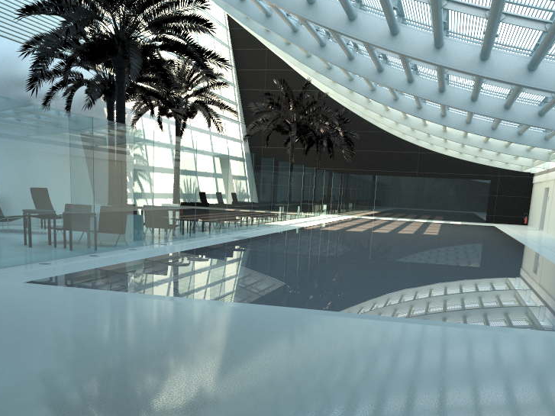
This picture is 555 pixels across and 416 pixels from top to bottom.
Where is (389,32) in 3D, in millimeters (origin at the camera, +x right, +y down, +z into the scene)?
(2331, -3549, 15029)

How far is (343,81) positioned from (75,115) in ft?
52.8

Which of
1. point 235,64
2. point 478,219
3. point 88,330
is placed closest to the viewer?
point 88,330

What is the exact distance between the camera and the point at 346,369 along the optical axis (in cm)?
550

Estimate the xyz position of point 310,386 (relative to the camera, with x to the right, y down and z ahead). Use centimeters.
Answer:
(25, 134, 492)

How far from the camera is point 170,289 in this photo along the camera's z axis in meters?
9.70

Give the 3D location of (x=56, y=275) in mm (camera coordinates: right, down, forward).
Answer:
(-3527, 1052, 10598)

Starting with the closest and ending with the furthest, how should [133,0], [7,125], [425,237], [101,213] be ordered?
[7,125], [101,213], [133,0], [425,237]

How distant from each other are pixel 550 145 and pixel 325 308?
1969 cm

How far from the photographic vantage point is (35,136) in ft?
38.6

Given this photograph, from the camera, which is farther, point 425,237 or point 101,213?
point 425,237

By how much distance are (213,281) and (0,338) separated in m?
5.06

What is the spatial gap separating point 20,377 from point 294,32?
18.3 meters

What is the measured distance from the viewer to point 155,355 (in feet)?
18.5

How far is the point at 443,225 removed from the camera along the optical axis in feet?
124

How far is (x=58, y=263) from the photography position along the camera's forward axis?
462 inches

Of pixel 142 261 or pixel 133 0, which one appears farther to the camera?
pixel 133 0

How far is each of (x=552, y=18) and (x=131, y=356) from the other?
967 centimetres

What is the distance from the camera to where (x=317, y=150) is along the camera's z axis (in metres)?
36.9

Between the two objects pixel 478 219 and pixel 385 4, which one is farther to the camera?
pixel 478 219

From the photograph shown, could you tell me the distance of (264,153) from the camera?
47.7m

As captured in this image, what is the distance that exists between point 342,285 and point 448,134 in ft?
74.9

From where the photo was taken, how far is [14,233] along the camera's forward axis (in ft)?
36.6
